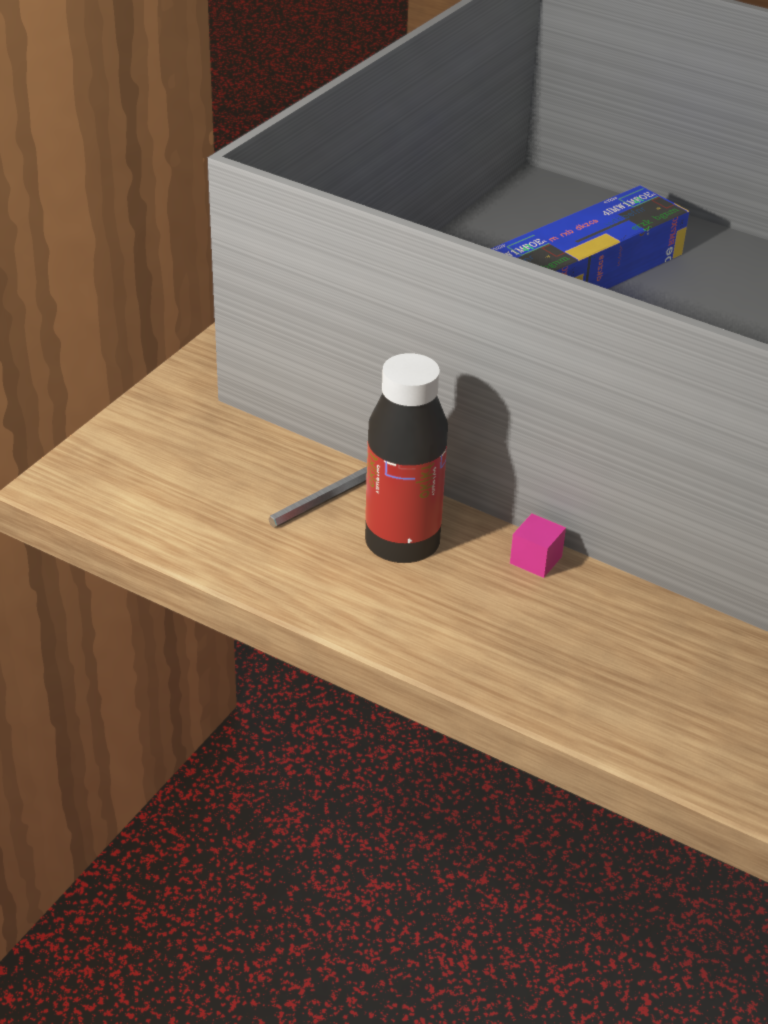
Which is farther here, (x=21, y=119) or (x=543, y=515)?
(x=21, y=119)

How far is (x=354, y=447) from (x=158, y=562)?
148 millimetres

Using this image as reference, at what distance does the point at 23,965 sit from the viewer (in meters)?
1.775

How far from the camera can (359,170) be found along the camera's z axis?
105.2 cm

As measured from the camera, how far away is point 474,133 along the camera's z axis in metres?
1.178

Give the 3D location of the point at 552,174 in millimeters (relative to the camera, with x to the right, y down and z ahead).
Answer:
(133, -266, 1261)

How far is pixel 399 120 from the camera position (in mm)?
1073

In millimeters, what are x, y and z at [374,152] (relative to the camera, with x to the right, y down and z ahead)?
(-6, -239, 1061)

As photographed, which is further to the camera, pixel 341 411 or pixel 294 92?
pixel 294 92

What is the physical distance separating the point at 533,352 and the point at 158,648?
1.073 metres

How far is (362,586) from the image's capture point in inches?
34.94

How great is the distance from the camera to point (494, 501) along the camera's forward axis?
0.931 metres

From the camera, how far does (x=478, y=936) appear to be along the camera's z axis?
1822mm

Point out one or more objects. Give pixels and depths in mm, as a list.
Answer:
- cube [537,545]: 886 mm

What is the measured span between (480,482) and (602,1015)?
1.013 m

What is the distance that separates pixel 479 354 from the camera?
877mm

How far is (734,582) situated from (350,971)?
1.058 meters

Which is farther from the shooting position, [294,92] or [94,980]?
[294,92]
